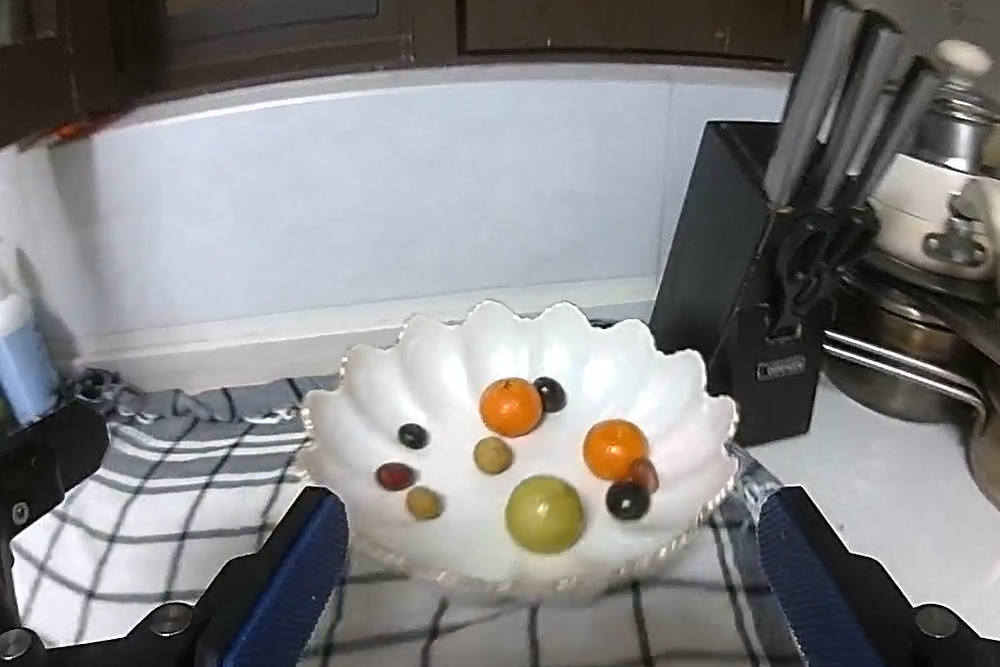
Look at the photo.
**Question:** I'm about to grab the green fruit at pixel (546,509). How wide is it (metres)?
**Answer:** 0.046 metres

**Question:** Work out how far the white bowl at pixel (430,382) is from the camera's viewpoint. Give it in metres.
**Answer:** 0.482 metres

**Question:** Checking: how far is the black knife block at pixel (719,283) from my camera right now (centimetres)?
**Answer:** 42.5 centimetres

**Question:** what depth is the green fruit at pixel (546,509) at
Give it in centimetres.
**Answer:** 34.9 centimetres

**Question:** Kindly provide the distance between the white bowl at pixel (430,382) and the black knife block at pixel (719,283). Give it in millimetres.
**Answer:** 235 millimetres

